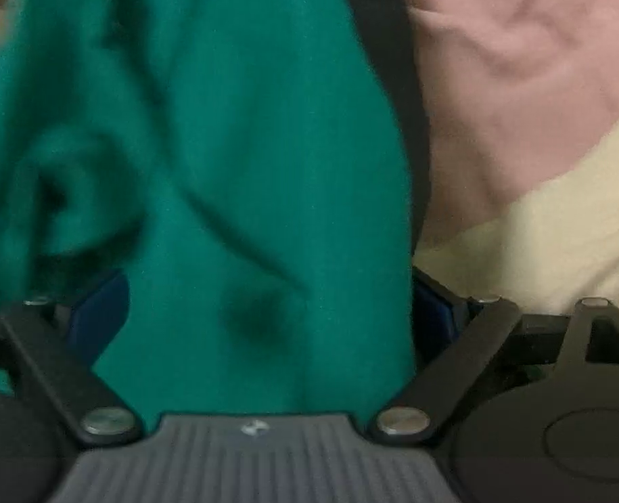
Given the surface at x=429, y=427 and the surface at x=493, y=237, the farther one from the lens is the surface at x=493, y=237.
From the look of it, the surface at x=563, y=154 is 130 millimetres from the camera.
In this photo, of the surface at x=204, y=452 and the surface at x=609, y=90, the more distant one is the surface at x=609, y=90.
The camera is separated from the surface at x=61, y=391 by 61 millimetres.
Along the camera's viewing axis, the surface at x=577, y=161 is 127 millimetres out.
